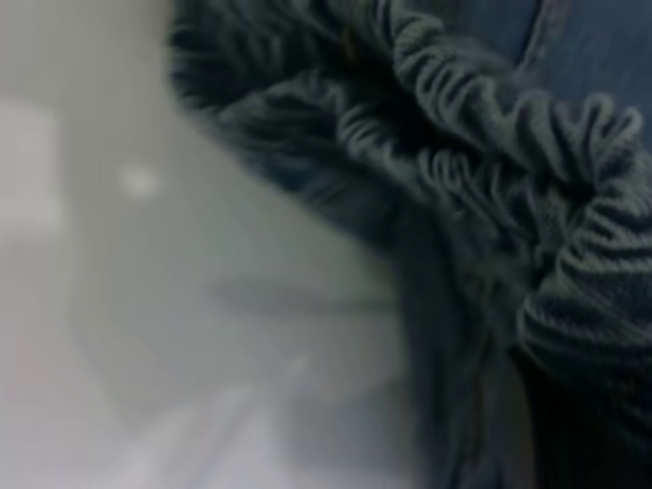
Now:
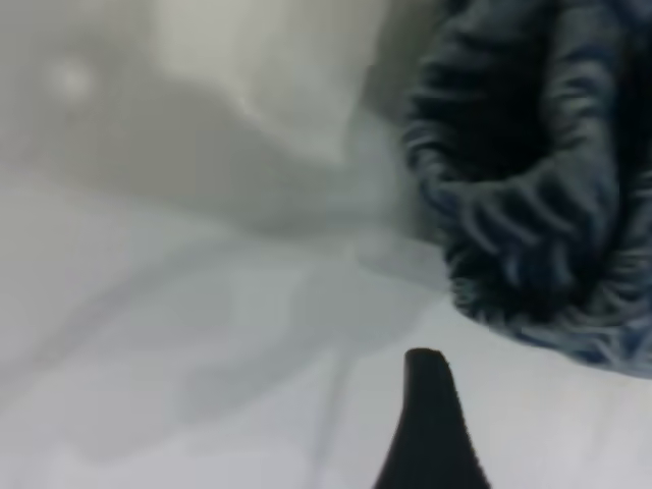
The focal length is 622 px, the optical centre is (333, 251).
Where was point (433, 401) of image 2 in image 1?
on the gripper
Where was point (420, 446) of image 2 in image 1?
on the gripper
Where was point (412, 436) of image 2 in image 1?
on the gripper
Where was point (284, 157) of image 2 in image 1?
out of view
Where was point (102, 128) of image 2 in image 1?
out of view
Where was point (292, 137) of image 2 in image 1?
out of view
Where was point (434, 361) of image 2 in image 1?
on the gripper
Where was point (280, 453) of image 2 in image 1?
out of view
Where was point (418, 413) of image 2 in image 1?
on the gripper
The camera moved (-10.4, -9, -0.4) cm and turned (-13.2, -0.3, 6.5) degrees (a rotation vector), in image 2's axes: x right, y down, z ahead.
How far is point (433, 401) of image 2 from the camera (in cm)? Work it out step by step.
Same point in image 1: it moves with the camera, so can't triangulate
Depth ≈ 10.3 cm
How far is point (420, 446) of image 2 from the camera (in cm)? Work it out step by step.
Same point in image 1: it moves with the camera, so can't triangulate
Depth ≈ 9.1 cm
